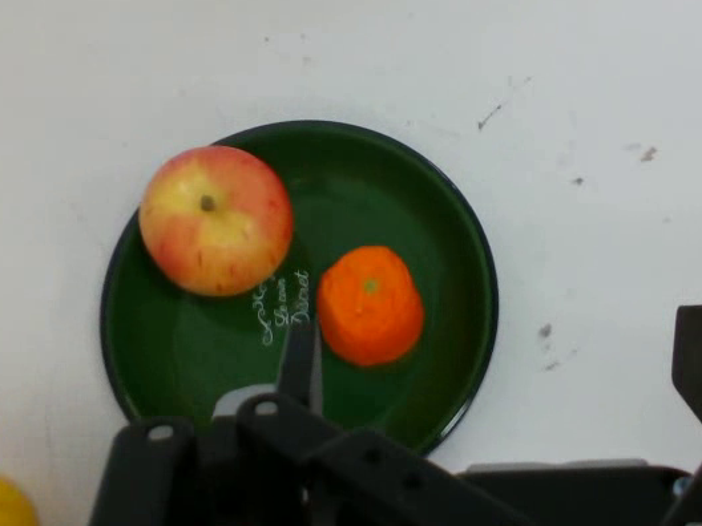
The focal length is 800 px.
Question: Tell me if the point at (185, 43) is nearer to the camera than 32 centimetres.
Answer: no

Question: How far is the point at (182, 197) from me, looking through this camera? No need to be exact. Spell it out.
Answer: forty-three centimetres

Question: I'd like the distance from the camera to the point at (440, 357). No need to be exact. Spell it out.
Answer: forty-six centimetres

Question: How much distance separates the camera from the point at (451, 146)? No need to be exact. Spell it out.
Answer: fifty-one centimetres

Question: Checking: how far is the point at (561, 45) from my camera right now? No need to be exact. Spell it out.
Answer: fifty-three centimetres

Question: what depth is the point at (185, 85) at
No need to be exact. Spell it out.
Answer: fifty-four centimetres

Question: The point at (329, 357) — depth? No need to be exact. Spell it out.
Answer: forty-seven centimetres

